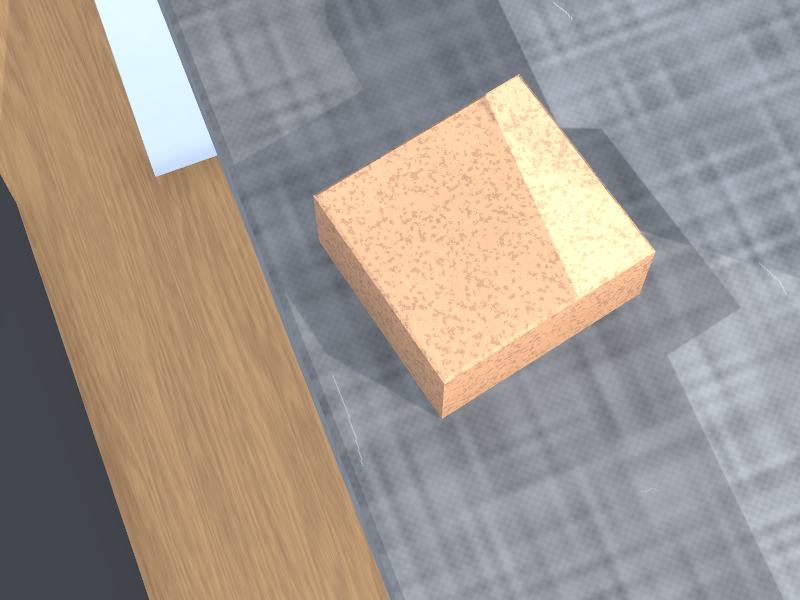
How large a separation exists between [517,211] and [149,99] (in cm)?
91.3

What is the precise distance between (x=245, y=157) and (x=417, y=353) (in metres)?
0.085

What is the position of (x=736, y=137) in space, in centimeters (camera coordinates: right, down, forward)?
(9.4, -4.6, 44.9)

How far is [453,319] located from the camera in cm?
39.7

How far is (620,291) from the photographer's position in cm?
41.7

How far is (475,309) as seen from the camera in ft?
1.305

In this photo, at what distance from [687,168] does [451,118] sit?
74 mm

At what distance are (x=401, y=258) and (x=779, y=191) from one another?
114 mm

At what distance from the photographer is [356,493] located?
0.415 meters

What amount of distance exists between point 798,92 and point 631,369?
0.319ft

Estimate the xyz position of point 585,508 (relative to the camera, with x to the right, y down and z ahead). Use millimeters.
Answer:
(48, 54, 412)

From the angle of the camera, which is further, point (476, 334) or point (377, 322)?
point (377, 322)

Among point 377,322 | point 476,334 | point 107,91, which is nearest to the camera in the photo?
point 476,334

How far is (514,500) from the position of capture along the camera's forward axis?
41.3cm

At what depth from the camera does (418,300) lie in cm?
39.9

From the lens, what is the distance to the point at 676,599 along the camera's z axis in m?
0.404

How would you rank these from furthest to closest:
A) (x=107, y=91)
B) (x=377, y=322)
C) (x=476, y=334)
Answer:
1. (x=107, y=91)
2. (x=377, y=322)
3. (x=476, y=334)

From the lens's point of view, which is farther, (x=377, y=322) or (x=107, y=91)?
(x=107, y=91)

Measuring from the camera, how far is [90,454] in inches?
48.20

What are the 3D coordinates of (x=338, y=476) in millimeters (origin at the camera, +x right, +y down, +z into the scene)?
(-50, 144, 1306)

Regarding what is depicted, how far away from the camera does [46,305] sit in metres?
1.319

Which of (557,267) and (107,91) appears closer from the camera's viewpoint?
(557,267)
